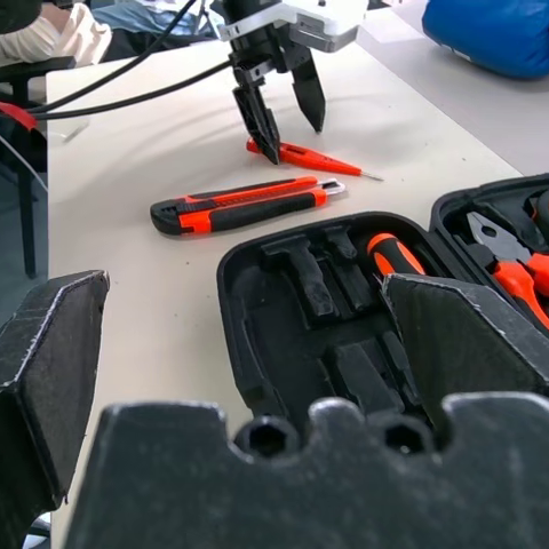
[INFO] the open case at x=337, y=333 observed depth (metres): 0.270
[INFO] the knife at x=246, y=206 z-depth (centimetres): 35.0
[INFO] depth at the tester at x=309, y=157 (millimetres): 395
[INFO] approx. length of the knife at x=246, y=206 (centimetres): 15.3
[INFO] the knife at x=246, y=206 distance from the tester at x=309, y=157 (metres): 0.087
